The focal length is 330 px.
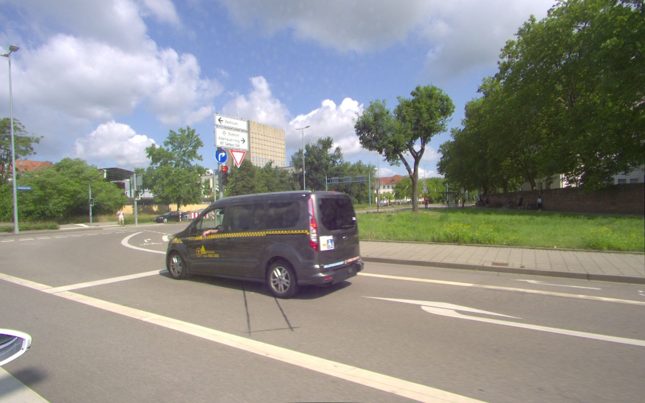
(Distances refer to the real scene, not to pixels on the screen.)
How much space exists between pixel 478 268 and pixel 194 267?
6.57 m

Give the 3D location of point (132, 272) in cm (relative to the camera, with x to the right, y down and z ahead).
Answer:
(-470, 155, 812)

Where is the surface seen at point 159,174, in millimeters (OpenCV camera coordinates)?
(-26911, -5210, 54248)

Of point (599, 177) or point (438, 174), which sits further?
point (438, 174)

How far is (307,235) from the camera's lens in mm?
5371

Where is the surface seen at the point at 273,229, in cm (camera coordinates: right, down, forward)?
(-87, 37, 584)

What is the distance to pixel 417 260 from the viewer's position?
8934 millimetres

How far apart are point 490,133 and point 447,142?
34754 millimetres

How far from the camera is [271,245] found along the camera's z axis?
18.9 feet

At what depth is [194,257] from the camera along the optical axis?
22.9 ft

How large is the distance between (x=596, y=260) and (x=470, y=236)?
3409mm

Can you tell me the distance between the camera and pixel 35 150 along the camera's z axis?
2437 inches

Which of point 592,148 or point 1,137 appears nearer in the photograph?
point 592,148

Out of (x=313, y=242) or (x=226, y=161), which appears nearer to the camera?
(x=313, y=242)

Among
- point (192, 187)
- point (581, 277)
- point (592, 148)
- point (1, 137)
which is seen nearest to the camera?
point (581, 277)

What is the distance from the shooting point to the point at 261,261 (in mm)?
5859

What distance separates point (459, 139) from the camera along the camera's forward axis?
4860cm

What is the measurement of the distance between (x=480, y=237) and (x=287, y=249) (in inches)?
301

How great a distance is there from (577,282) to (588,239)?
17.4 feet

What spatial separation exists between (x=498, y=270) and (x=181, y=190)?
52.4m

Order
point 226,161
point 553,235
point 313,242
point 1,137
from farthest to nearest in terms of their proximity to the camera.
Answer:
point 1,137 > point 226,161 > point 553,235 > point 313,242

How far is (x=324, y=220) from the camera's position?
5.50 m

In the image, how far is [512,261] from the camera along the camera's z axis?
27.3 ft
